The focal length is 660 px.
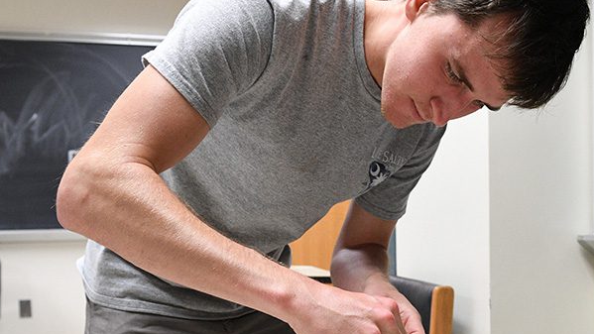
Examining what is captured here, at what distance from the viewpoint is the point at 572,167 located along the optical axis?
2.01 meters

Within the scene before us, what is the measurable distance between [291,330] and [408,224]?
142 centimetres

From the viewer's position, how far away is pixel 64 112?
4344 millimetres

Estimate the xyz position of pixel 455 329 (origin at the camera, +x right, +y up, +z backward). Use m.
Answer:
(0.52, -0.54, -2.11)

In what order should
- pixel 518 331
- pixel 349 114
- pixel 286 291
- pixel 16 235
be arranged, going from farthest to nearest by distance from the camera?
pixel 16 235
pixel 518 331
pixel 349 114
pixel 286 291

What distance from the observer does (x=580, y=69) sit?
2020 mm

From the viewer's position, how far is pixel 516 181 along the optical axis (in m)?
1.96

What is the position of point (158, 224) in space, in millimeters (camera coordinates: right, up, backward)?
(-162, -68, -799)

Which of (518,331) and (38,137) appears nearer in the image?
(518,331)

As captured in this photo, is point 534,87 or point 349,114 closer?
point 534,87

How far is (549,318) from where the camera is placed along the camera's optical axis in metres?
1.96

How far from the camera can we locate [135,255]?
0.82m

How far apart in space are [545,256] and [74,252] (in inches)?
126

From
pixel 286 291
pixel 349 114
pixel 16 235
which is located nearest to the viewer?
pixel 286 291

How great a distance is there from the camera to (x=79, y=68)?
4.39 m

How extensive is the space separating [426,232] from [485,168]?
511 millimetres

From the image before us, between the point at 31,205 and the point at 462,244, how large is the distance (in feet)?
10.1

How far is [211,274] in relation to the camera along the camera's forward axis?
791 mm

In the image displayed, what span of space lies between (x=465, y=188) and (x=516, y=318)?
440 millimetres

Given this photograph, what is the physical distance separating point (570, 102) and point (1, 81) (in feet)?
11.6

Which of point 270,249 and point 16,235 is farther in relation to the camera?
point 16,235

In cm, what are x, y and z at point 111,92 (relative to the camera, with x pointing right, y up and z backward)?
(-118, 47, -443)

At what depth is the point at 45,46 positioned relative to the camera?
14.4ft
